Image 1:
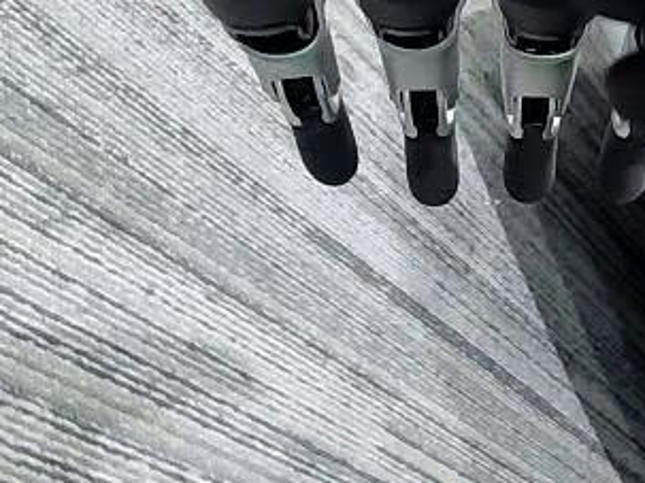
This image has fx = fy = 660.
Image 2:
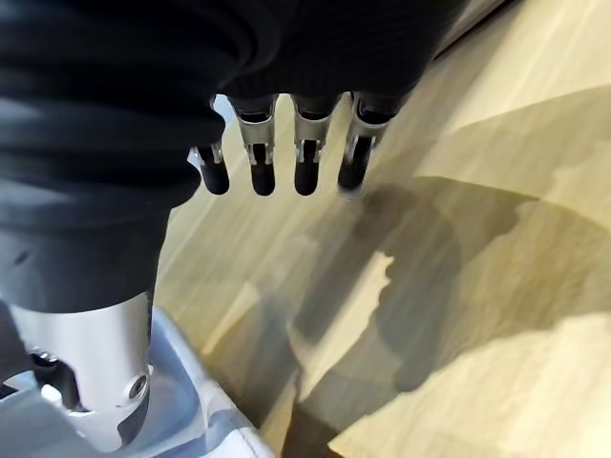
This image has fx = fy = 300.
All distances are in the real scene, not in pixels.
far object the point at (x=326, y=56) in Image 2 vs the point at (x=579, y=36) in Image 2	the point at (x=579, y=36) in Image 2
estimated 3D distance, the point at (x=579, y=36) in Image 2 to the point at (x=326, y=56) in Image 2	150mm
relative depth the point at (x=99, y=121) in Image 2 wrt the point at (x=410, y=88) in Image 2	-36mm
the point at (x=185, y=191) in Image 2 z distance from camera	61mm
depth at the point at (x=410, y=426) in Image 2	107mm
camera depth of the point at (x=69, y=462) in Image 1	288mm
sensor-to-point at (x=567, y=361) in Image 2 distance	90mm
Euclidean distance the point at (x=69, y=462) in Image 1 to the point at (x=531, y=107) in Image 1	234mm
